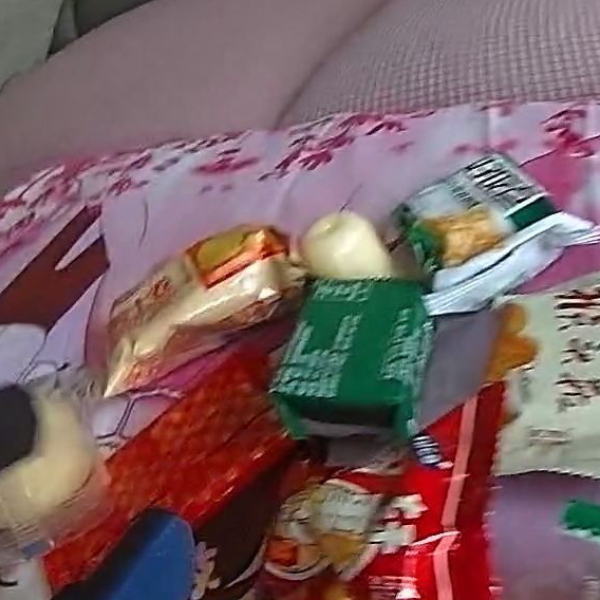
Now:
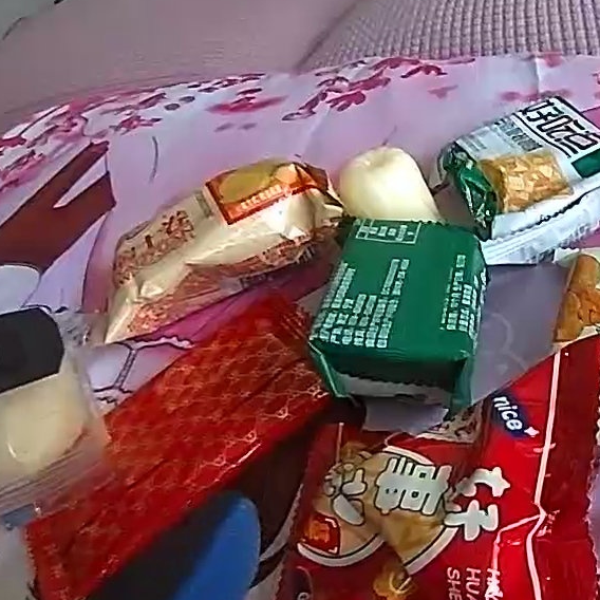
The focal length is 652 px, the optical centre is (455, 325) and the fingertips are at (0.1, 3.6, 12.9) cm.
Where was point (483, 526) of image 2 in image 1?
[400, 542]
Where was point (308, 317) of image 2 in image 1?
[274, 370]
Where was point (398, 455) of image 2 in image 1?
[338, 486]
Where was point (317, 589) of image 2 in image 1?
out of view
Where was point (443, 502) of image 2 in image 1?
[371, 523]
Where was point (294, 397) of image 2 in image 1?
[266, 438]
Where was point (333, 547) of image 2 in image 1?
[293, 564]
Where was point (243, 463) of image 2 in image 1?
[225, 497]
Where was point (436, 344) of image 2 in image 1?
[375, 393]
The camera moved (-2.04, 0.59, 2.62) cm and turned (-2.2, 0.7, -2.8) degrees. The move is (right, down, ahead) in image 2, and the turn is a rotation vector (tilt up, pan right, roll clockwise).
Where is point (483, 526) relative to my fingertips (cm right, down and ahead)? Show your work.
Same point in image 1: (400, 542)
Lens distortion: small
Without the rotation = (400, 542) rotated by (2.2, -0.7, 2.8) degrees = (383, 512)
Disparity in x = 383 - 483 = -100 px
Pixels from centre = 383 - 455 = -72 px
Depth = (focal length * move right - pixels from centre * move ahead) / disparity = (652 * (-2.04) - (-72) * 2.62) / (-100) = (-1330.08 - (-188.64)) / (-100) = -1141.44 / (-100) = 11.4 cm
Right of the camera = (x - centre x) * depth / focal length = (483 - 455) * 11.4 / 652 = 0.5 cm
Down from the camera = (y - centre y) * depth / focal length = (526 - 325) * 11.4 / 652 = 3.5 cm
From the fingertips = (right, down, depth) - fingertips = (0.5, 3.5, 11.4) - (0.1, 3.6, 12.9) = (0.4, -0.1, -1.5) cm
Between the fingers? yes
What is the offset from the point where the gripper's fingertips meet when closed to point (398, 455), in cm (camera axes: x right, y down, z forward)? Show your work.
Same point in image 1: (338, 486)
Lens distortion: small
Without the rotation = (338, 486) rotated by (2.2, -0.7, 2.8) degrees = (324, 454)
Disparity in x = 324 - 398 = -74 px
Pixels from centre = 324 - 455 = -131 px
Depth = (focal length * move right - pixels from centre * move ahead) / disparity = (652 * (-2.04) - (-131) * 2.62) / (-74) = (-1330.08 - (-343.22)) / (-74) = -986.86 / (-74) = 13.3 cm
Right of the camera = (x - centre x) * depth / focal length = (398 - 455) * 13.3 / 652 = -1.2 cm
Down from the camera = (y - centre y) * depth / focal length = (455 - 325) * 13.3 / 652 = 2.7 cm
From the fingertips = (right, down, depth) - fingertips = (-1.2, 2.7, 13.3) - (0.1, 3.6, 12.9) = (-1.3, -0.9, 0.4) cm
Between the fingers? maybe
